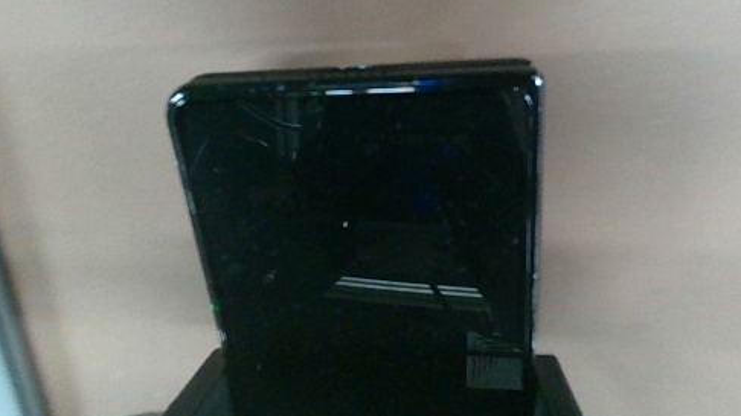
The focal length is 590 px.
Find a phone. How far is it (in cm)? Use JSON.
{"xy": [362, 197], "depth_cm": 12.1}
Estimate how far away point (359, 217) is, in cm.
12.2
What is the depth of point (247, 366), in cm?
13.8
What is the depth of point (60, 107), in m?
0.163
